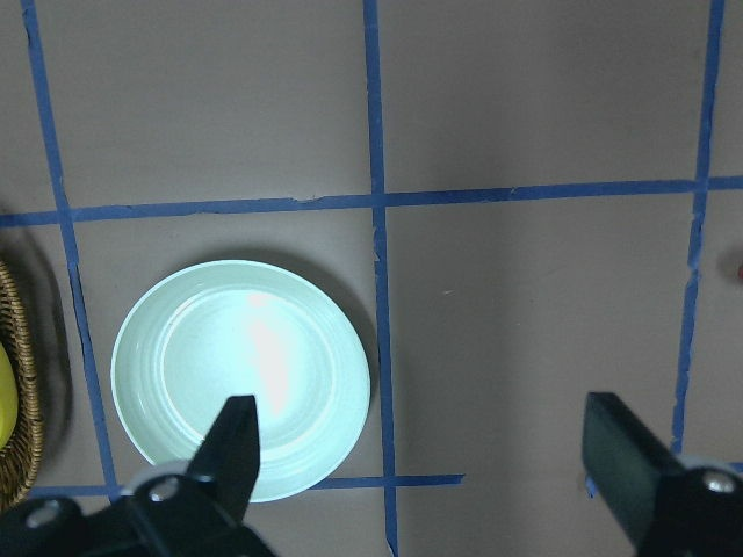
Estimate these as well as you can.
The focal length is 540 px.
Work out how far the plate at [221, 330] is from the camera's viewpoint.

42.3 centimeters.

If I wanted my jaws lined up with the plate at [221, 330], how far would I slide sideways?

14.2 centimeters left.

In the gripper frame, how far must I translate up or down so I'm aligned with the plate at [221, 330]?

5.7 centimeters down.

